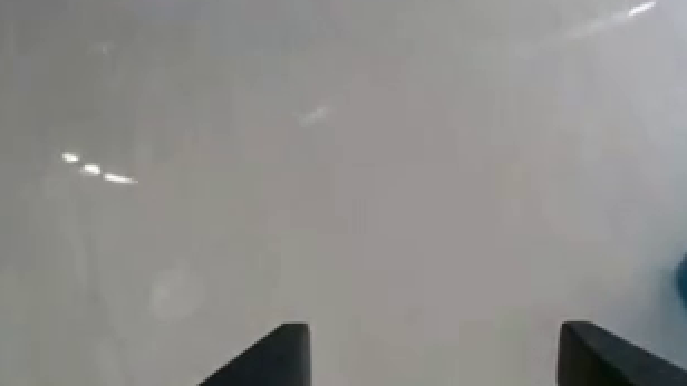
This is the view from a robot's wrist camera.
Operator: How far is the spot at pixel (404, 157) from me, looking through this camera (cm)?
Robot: 34.7 centimeters
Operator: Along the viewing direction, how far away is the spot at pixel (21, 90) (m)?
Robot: 0.362 meters
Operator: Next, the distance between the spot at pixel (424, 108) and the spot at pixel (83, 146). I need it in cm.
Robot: 16.4 centimeters
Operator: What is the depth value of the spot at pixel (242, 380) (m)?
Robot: 0.082 meters
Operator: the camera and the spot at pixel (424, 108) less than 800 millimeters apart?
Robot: Yes
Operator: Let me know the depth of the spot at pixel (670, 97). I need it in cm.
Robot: 37.1 centimeters
